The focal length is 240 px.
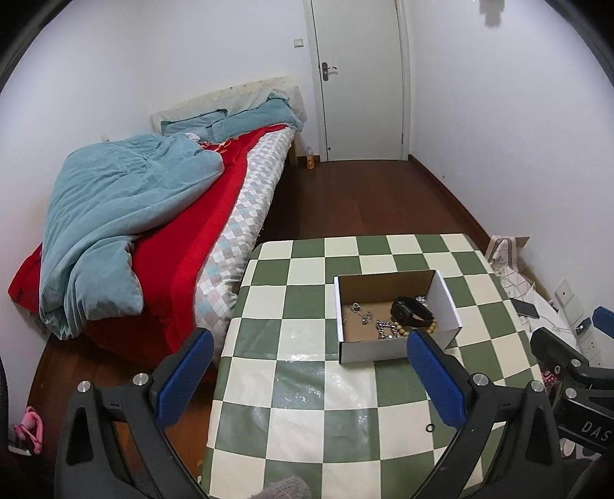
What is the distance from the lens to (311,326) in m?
0.390

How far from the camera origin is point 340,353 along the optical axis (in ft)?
1.018

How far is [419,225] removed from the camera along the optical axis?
4.397ft

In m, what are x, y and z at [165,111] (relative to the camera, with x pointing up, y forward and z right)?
(1.563, 1.769, -1.515)

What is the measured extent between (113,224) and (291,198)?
137.6 cm

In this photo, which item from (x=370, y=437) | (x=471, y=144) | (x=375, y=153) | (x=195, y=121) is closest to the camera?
(x=370, y=437)

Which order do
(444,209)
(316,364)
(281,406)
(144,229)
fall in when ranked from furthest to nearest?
(444,209), (144,229), (316,364), (281,406)

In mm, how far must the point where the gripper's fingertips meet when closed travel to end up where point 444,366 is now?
78

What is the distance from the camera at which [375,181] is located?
1834 mm

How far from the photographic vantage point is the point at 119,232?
18.07 inches

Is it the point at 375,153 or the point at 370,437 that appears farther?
the point at 375,153

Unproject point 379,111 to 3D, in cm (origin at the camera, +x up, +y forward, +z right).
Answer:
(144.2, 188.1, 68.6)

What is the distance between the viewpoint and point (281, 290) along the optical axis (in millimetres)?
458

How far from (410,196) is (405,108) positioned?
105.5 centimetres

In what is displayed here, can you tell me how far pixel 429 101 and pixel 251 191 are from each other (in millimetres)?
1750

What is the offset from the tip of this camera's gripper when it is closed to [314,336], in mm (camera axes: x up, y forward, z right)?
(-90, 245, 9)

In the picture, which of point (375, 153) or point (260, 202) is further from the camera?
point (375, 153)

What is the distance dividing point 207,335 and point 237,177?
33.40 inches

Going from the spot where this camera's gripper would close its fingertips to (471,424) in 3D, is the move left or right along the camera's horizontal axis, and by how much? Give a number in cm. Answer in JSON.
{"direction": "right", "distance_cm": 4.7}

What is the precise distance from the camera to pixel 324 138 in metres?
2.112

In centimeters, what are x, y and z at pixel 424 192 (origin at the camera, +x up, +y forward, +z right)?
(54.3, 166.5, 91.9)

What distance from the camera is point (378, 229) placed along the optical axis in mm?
1329

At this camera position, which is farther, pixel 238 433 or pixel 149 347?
pixel 149 347

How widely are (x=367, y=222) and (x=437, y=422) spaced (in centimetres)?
125.5

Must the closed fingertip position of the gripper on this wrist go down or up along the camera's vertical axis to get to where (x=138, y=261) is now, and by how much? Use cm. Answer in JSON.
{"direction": "up", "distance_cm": 3.1}

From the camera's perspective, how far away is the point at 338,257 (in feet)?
1.686

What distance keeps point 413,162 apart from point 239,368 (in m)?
2.442
